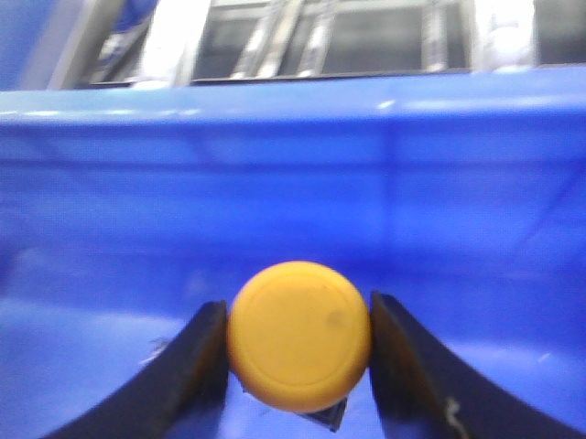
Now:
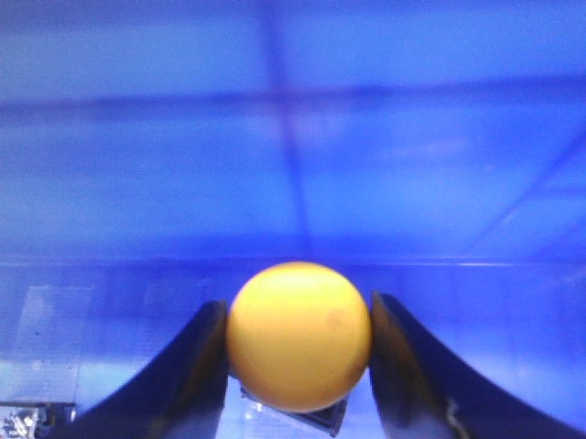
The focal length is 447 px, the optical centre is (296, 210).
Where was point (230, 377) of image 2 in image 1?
on the gripper
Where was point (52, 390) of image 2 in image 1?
hidden
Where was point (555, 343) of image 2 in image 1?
[575, 342]
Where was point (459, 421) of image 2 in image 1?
on the gripper
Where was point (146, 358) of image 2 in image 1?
hidden
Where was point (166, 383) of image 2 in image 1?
on the gripper
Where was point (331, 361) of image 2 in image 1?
moved
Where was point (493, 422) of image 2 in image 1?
on the gripper
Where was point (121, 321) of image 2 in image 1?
hidden
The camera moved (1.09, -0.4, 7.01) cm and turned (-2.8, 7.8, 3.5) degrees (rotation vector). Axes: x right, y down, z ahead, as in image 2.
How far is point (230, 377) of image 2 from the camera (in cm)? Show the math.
In image 1: it moves with the camera, so can't triangulate
Depth by eye ≈ 8.0 cm
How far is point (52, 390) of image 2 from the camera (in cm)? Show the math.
In image 1: hidden, so can't triangulate
Depth by eye ≈ 17.7 cm
